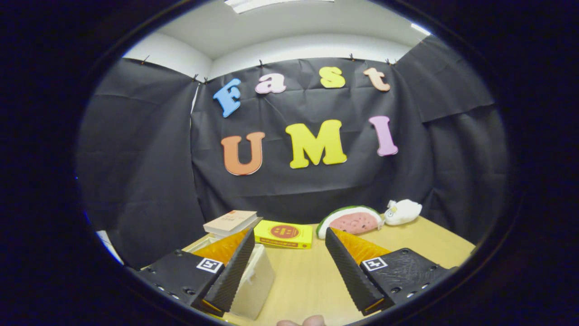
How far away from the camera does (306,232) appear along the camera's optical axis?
1.901 ft

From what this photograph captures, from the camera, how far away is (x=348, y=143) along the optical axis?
893mm

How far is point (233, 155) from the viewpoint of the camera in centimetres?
97.6

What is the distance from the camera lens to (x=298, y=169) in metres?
0.922

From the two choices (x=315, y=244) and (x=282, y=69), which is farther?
(x=282, y=69)

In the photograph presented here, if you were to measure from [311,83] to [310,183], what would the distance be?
2.739 feet

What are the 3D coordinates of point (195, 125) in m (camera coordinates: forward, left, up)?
(0.967, 0.822, 0.375)

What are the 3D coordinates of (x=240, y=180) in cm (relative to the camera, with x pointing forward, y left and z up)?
(95.4, 36.8, -12.6)

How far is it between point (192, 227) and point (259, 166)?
31.21 inches

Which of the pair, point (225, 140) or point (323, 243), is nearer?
point (323, 243)

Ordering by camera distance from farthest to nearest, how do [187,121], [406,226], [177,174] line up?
1. [187,121]
2. [177,174]
3. [406,226]

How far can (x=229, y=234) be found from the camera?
0.490 meters

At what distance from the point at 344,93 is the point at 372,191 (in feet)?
2.684

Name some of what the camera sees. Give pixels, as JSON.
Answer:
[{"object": "square white-and-black marker tag", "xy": [374, 263]}]

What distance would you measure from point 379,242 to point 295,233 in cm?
36.7

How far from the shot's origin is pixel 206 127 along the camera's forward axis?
0.982 metres

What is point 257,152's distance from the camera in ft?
3.150

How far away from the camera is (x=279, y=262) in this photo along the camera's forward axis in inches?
15.91
